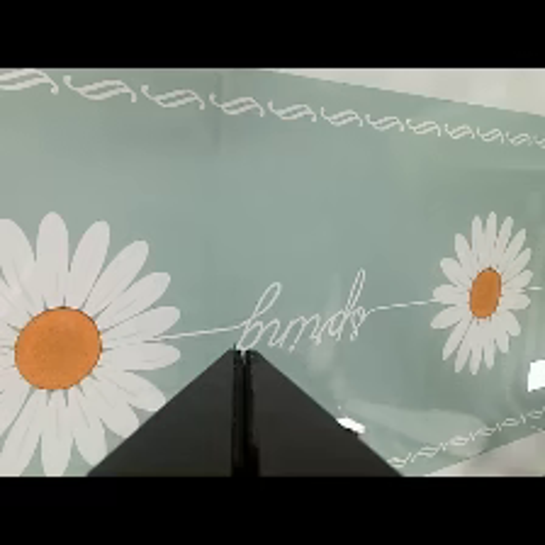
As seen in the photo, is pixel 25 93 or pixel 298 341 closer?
pixel 25 93

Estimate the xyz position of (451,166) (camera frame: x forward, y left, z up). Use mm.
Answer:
(385, -130, 76)

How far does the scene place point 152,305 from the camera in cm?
27.7

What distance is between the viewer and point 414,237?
375 mm

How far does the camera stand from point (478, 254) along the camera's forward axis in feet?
1.36

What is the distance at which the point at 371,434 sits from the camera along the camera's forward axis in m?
0.38

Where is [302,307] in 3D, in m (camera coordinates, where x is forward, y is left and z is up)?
(0.331, -0.028, -0.015)

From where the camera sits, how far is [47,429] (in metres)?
0.26

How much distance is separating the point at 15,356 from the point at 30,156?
8.3 cm

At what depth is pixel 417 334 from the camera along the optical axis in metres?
0.39

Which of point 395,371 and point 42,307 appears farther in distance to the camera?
point 395,371

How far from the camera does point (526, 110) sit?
420 mm

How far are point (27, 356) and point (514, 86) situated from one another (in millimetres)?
362

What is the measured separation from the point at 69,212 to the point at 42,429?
95 mm

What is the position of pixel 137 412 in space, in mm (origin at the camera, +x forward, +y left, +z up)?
(282, 56, -63)

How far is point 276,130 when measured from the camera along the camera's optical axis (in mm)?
302

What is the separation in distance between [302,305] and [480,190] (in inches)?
6.62

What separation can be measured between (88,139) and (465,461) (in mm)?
366

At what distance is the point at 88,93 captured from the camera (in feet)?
0.81

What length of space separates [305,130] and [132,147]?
9.9 centimetres

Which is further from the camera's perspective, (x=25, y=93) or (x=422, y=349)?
(x=422, y=349)
